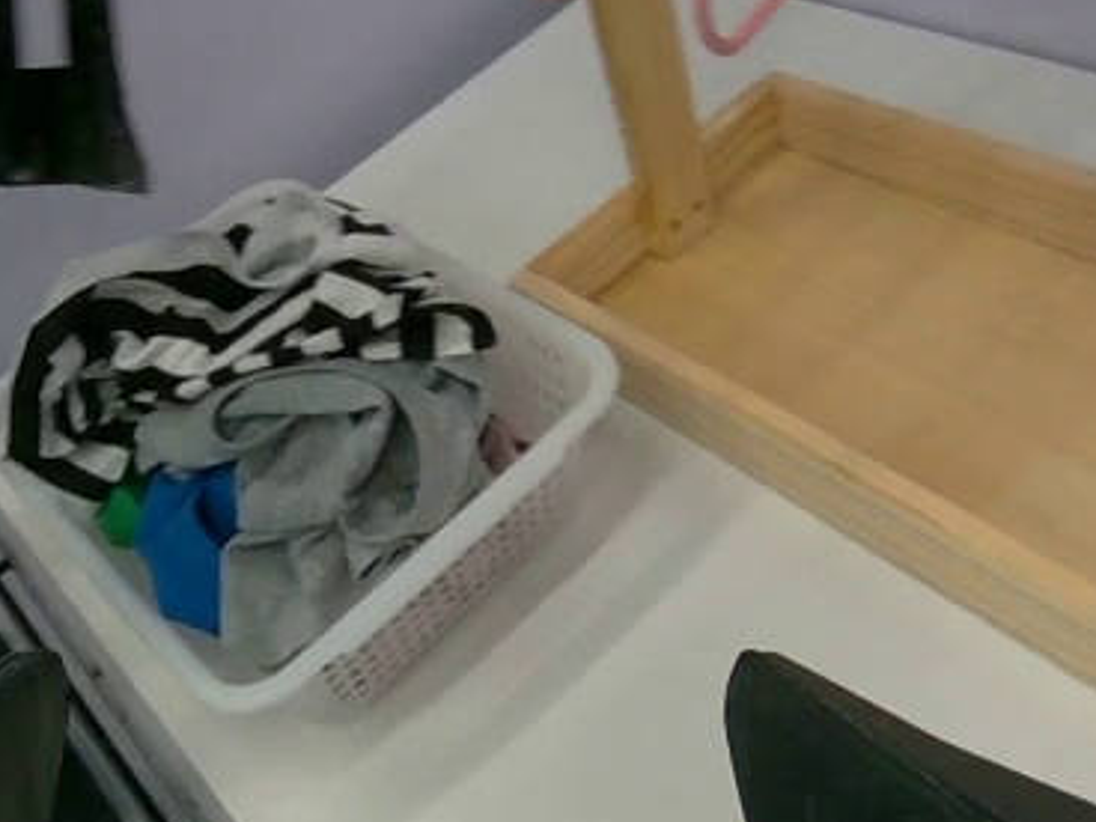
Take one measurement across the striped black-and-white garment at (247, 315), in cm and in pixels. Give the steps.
Actual span ≈ 24.2 cm
Edge pixels: (6, 410), (425, 247)
Apparent span = √((425 - 6)² + (410 - 247)²) = 450 px
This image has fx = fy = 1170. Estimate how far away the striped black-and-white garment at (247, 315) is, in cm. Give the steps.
Distance from the camera = focal length · actual span / apparent span = 1170 · 24.2 / 450 = 62.9 cm
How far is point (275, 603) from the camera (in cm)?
57.2
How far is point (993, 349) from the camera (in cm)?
62.6
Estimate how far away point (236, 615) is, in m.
0.569
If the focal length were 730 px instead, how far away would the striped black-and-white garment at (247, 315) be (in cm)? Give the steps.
Distance from the camera = focal length · actual span / apparent span = 730 · 24.2 / 450 = 39.3 cm
